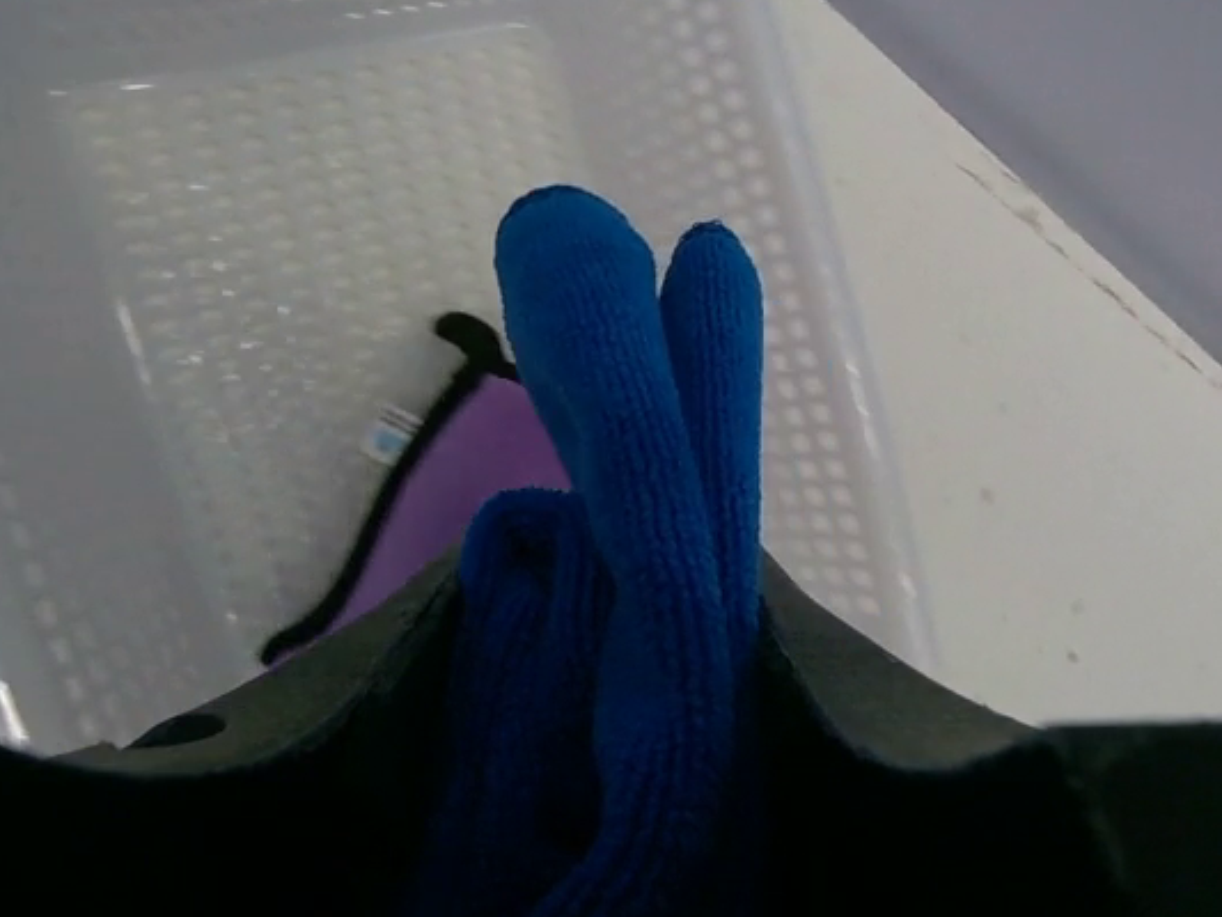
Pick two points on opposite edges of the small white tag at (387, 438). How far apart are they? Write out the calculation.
True size ≈ 2.1 cm
Edge pixels: (374, 460), (404, 411)
Size in the image = √((404 - 374)² + (460 - 411)²) = 57 px
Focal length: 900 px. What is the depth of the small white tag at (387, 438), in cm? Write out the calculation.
Depth = focal length × true size / size in the image = 900 × 2.1 / 57 = 33.2 cm
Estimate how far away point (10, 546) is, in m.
0.262
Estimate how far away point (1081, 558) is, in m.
0.490
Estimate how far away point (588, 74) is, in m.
0.359
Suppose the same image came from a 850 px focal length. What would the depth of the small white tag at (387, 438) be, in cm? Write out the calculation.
Depth = focal length × true size / size in the image = 850 × 2.1 / 57 = 31.3 cm
